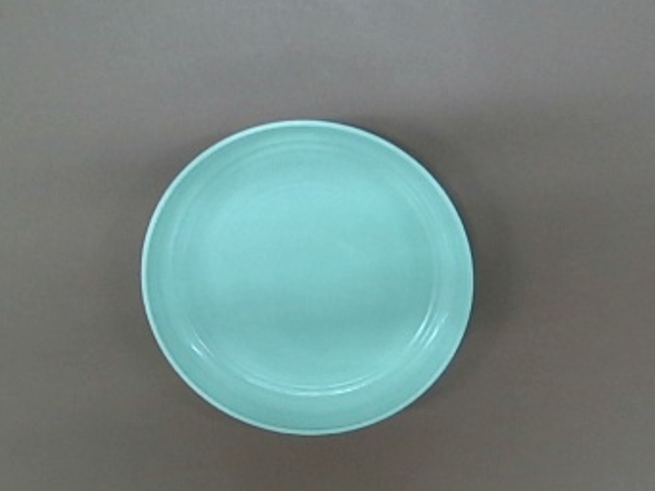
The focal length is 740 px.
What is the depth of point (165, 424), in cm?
49.8
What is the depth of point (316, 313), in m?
0.468
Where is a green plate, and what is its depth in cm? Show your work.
Pixel: (311, 279)
Edges: (142, 278), (472, 278)
Span in pixels = 472 - 142 = 330 px
Actual span: about 19.6 cm
Distance from the camera = focal length * actual span / span in pixels = 740 * 19.6 / 330 = 44.0 cm
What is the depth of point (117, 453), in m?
0.505
